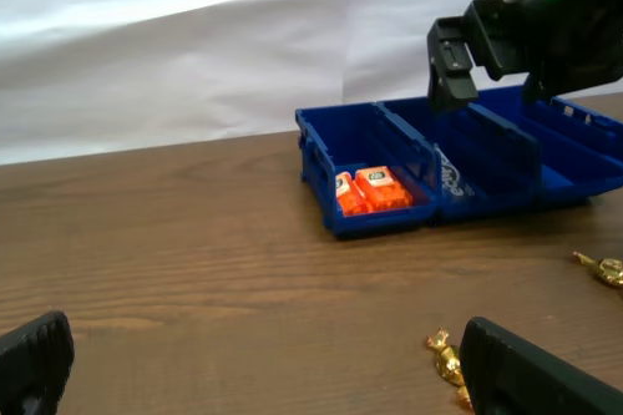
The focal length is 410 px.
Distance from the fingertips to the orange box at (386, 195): 0.329 metres.
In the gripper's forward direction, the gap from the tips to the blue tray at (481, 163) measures 0.358 metres.
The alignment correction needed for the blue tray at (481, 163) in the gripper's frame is 0.226 metres to the right and 0.098 metres down.
